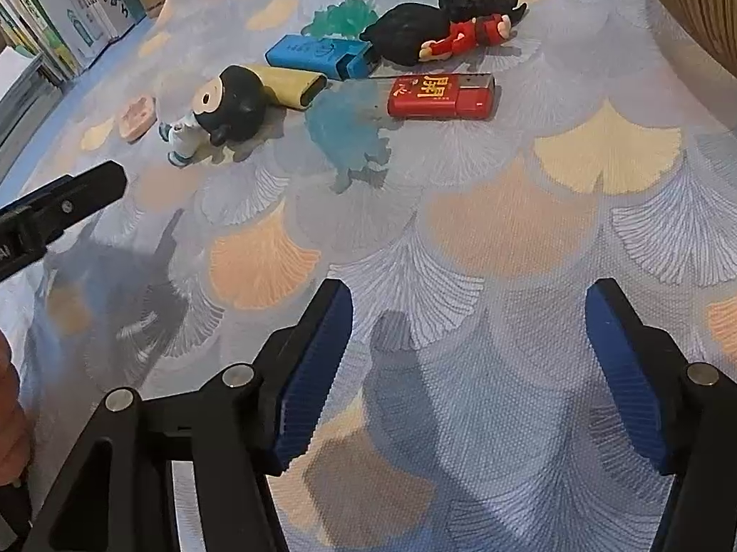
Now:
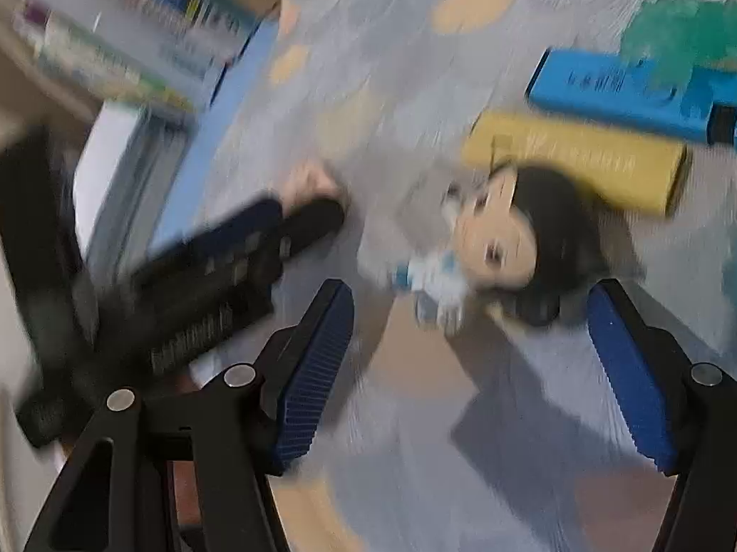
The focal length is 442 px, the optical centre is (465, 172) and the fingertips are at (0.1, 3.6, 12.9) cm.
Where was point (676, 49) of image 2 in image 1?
[339, 29]
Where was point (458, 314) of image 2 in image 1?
[182, 141]
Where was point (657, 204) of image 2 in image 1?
[296, 99]
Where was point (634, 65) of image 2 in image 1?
[319, 39]
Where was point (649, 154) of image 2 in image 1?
[302, 76]
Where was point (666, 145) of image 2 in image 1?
[313, 74]
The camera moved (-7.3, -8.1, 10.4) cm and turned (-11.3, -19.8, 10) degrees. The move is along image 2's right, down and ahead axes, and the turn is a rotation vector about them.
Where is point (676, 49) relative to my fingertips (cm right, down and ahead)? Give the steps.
Same point in image 1: (339, 29)
Lens distortion: too large to triangulate
Depth by eye ≈ 11.6 cm
Right of the camera ≈ 6.2 cm
Down from the camera ≈ -3.6 cm
From the fingertips = (right, down, depth) − fingertips = (6.2, -3.6, 11.6) − (0.1, 3.6, 12.9) = (6.1, -7.2, -1.3) cm
Is that point where the fingertips would close? no
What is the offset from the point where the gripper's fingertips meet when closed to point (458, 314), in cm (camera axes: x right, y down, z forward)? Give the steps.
Same point in image 1: (182, 141)
Lens distortion: large, but it mostly cancels out here
With the camera's turn undone = (182, 141) rotated by (11.3, 19.8, -10) degrees = (352, 94)
Shift in y = 94 − 314 = -220 px
Pixels from centre = 94 − 172 = -78 px
Depth = (focal length × move down − pixels from centre × move ahead) / shift = (442 × (-8.1) − (-78) × 10.4) / (-220) = (-3580.2 − (-811.2)) / (-220) = -2769 / (-220) = 12.6 cm
Right of the camera ≈ -0.2 cm
Down from the camera ≈ 4.2 cm
From the fingertips = (right, down, depth) − fingertips = (-0.2, 4.2, 12.6) − (0.1, 3.6, 12.9) = (-0.3, 0.6, -0.3) cm
Is that point where the fingertips would close? yes
